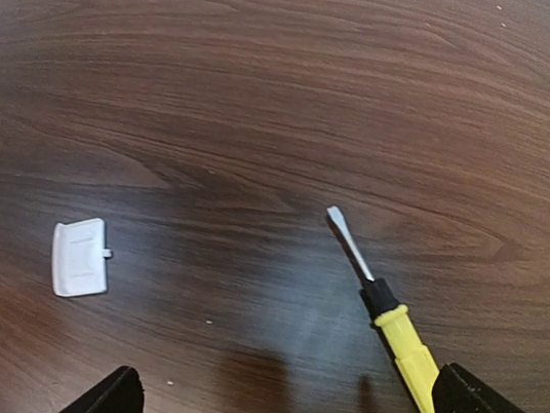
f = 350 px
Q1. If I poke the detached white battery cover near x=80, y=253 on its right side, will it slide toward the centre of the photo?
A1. No

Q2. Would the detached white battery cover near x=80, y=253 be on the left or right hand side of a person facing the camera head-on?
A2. Right

